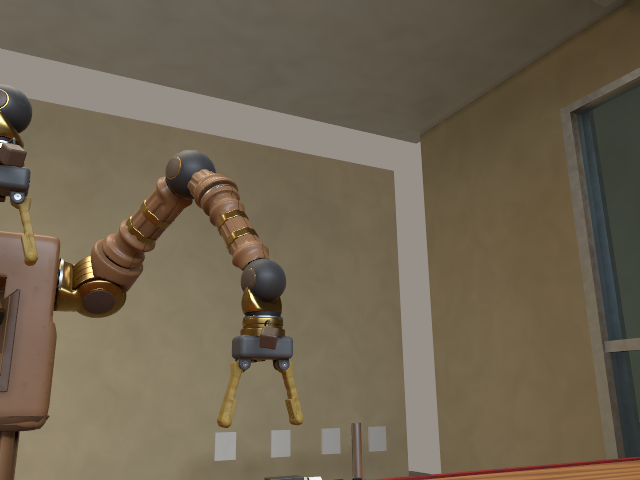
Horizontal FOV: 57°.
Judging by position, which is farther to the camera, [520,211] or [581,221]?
[520,211]

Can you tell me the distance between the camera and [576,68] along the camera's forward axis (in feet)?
15.714

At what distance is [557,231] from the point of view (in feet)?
15.668

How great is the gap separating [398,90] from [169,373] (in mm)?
3582

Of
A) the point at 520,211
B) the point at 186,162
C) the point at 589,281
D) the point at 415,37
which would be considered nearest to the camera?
the point at 186,162

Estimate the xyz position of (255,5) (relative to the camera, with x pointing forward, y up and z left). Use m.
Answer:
(4.428, 1.779, 0.489)

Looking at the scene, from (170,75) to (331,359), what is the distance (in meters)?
3.498

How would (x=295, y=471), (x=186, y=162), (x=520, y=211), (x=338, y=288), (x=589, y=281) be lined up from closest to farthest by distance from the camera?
(x=186, y=162) → (x=589, y=281) → (x=520, y=211) → (x=295, y=471) → (x=338, y=288)

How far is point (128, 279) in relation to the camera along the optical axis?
3.822 ft

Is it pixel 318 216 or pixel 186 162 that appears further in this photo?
pixel 318 216

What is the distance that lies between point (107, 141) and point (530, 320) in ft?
14.710

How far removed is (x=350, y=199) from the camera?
7331mm

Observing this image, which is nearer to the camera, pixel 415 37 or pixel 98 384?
pixel 415 37

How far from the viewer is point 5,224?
5435 mm

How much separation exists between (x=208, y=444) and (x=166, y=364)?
0.899 m

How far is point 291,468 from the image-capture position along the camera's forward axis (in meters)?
6.141

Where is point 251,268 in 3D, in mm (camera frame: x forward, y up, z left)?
(908, -44, 107)

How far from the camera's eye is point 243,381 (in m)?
6.127

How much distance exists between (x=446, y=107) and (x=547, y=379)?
286.4 cm

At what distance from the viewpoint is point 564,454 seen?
14.696 ft

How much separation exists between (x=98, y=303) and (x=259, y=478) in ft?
17.463

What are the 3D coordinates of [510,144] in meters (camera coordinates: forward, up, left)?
(5.360, 0.877, -1.749)

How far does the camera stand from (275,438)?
5047 mm
